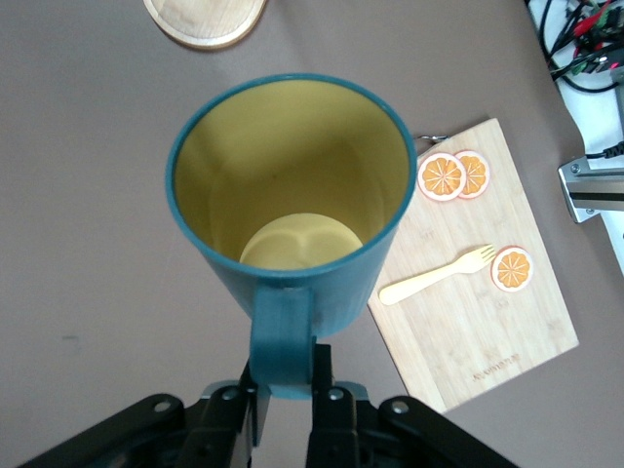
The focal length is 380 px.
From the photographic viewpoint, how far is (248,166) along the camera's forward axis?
0.168m

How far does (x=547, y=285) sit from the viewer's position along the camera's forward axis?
0.498m

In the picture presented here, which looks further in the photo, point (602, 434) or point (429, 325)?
point (602, 434)

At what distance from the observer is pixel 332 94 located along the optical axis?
0.477 ft

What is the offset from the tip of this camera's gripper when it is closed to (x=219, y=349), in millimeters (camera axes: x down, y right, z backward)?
(79, -111, -315)

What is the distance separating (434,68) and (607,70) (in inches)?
9.29

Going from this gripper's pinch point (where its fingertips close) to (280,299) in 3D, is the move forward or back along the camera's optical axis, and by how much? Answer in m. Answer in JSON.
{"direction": "back", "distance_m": 0.051}

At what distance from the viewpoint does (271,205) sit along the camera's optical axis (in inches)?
7.85

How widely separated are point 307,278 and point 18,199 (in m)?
0.475

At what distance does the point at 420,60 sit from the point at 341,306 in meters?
0.418

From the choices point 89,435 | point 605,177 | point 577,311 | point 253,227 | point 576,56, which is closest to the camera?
point 89,435

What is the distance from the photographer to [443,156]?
0.456 metres

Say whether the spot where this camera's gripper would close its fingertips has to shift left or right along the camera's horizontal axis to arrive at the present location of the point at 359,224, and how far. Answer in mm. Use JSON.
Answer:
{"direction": "right", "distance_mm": 34}

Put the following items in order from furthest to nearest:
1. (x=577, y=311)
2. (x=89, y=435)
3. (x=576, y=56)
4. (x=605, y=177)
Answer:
(x=577, y=311) > (x=576, y=56) > (x=605, y=177) > (x=89, y=435)

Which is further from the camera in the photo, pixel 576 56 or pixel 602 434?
pixel 602 434

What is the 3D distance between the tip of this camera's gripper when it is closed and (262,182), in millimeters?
92

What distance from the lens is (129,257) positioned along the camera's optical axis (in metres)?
0.455

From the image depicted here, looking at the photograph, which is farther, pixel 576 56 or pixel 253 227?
pixel 576 56

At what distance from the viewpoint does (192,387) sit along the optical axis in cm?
48.2

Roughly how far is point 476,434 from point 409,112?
45.0 cm

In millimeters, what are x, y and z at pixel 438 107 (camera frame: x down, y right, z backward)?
(-162, 153, -468)

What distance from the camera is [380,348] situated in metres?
0.500

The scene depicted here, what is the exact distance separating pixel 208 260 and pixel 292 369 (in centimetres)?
4.1

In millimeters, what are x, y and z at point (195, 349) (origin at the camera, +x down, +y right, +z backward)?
(141, -151, -476)

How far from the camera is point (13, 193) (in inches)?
17.06

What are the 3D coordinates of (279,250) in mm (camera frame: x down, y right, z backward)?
(7, -20, -209)

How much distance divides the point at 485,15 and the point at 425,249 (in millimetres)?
297
